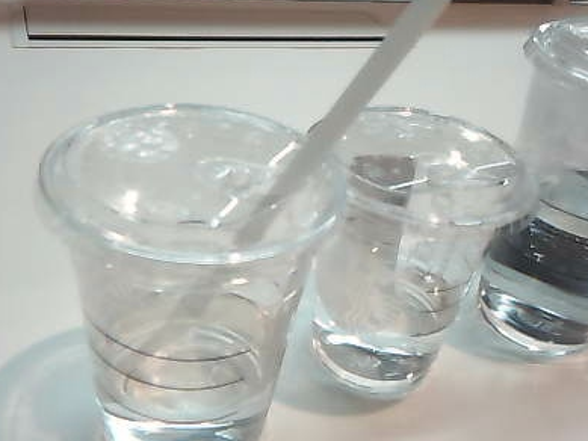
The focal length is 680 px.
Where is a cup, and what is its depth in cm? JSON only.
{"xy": [147, 189], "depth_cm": 21.0}
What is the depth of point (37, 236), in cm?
37.9
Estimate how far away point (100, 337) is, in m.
0.221
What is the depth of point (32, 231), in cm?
38.2
